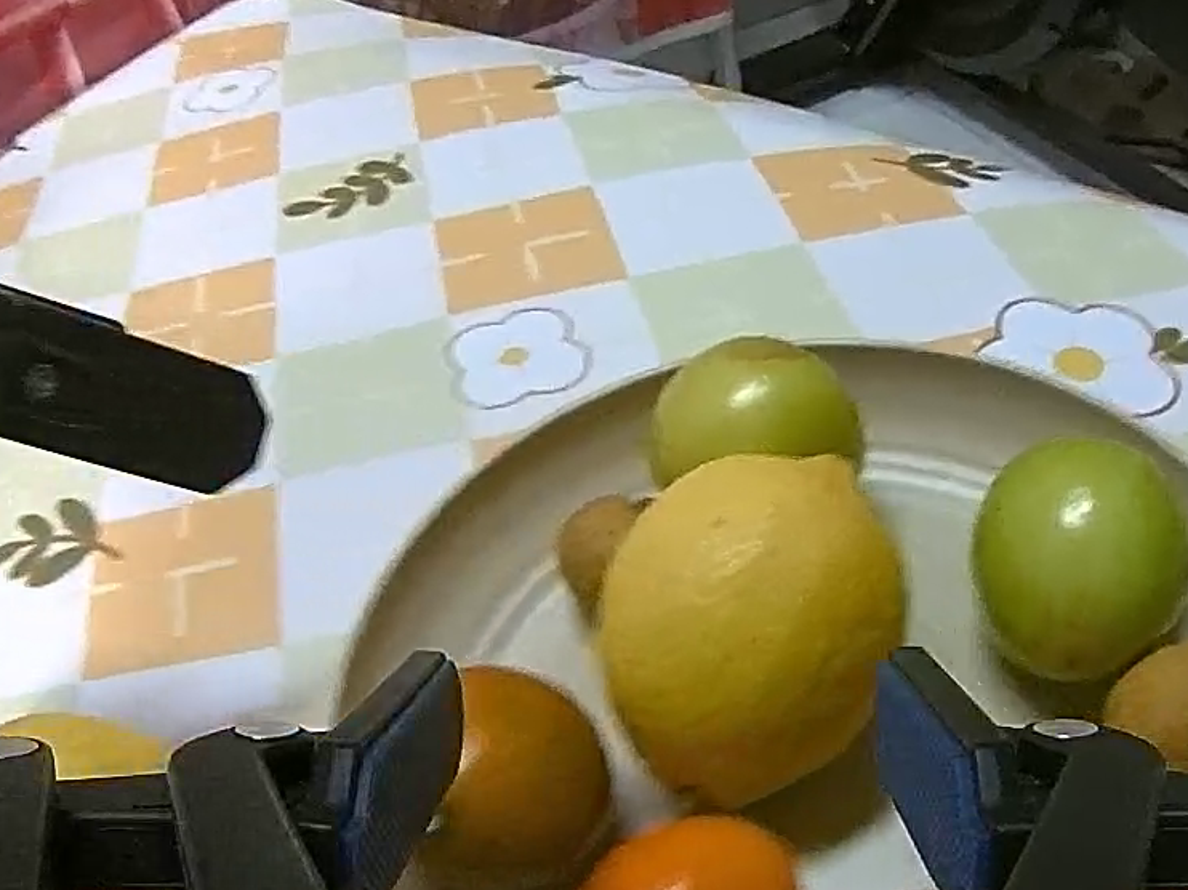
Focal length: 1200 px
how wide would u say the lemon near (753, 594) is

56 millimeters

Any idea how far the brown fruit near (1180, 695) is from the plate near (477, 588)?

152 millimeters

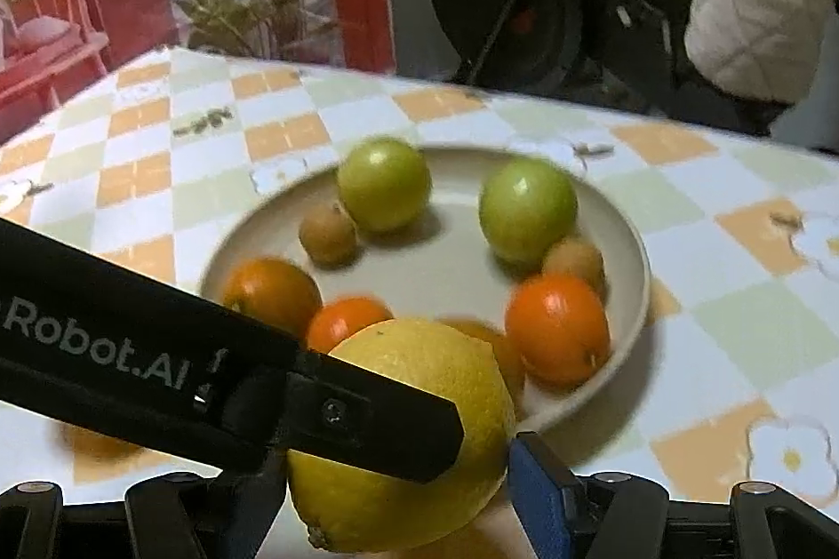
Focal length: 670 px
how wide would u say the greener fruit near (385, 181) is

45 millimeters

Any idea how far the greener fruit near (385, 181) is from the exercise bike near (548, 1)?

994 millimeters

